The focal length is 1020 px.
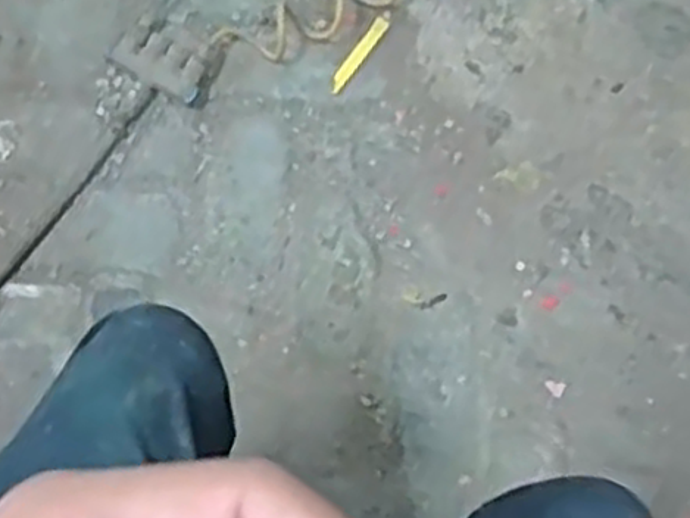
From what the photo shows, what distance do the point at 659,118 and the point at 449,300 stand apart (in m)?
0.356

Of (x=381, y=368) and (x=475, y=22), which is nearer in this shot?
(x=381, y=368)

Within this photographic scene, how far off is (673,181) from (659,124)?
7.4 centimetres

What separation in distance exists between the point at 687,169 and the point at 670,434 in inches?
12.72

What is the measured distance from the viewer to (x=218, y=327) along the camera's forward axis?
3.786 feet

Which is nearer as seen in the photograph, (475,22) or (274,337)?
(274,337)

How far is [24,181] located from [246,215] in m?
0.266

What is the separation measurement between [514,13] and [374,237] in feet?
1.130

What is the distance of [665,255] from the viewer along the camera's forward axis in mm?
1235

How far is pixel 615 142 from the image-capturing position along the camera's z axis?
126.6 cm

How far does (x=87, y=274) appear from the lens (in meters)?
1.162

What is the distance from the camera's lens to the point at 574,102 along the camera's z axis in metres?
1.272

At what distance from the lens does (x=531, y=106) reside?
1.266 metres

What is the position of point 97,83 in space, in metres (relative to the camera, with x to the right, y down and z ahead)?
(-0.298, -0.212, 1.212)

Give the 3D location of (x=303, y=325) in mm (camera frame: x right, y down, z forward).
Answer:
(-47, 76, 1150)

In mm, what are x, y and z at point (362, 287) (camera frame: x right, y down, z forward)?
(20, 33, 1183)

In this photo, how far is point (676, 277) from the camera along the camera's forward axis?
1230 millimetres

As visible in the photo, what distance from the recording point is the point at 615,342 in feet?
3.928

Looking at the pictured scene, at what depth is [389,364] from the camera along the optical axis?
3.795ft

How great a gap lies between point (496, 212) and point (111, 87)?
48.5cm
